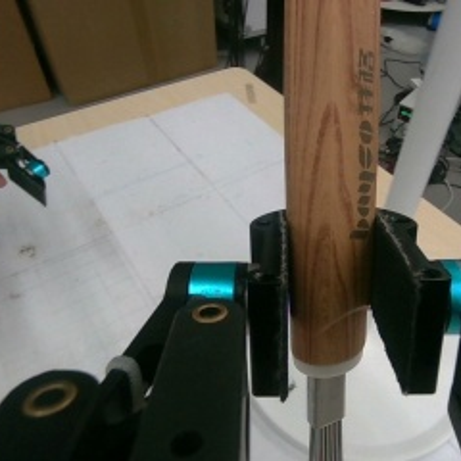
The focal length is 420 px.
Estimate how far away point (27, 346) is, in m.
0.348
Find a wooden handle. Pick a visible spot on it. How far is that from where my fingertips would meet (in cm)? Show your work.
Where the fingertips would meet: at (318, 254), depth: about 11.2 cm
Wooden handle: at (333, 25), depth: about 8.3 cm
Forward = object depth - fingertip depth = 8.3 - 11.2 = -2.9 cm
Right of the fingertips: about 0.1 cm
Down from the fingertips: about -4.7 cm
Total distance = sqrt(forward^2 + right^2 + down^2) = sqrt((-2.9)^2 + 0.1^2 + (-4.7)^2) = 5.5 cm
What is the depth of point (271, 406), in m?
0.312
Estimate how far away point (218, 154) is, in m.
0.545
